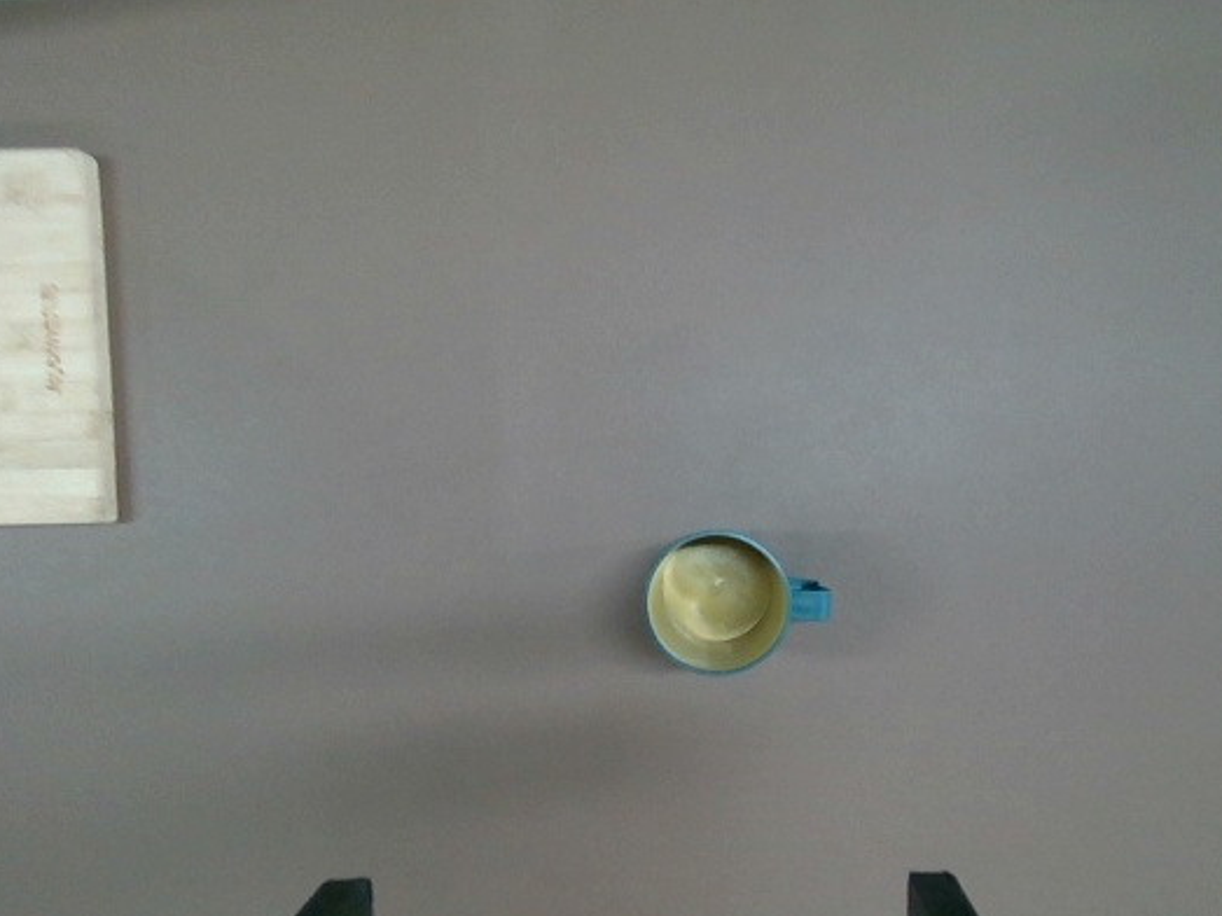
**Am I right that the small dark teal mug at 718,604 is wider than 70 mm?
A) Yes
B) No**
A)

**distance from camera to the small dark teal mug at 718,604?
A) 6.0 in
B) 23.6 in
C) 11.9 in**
B)

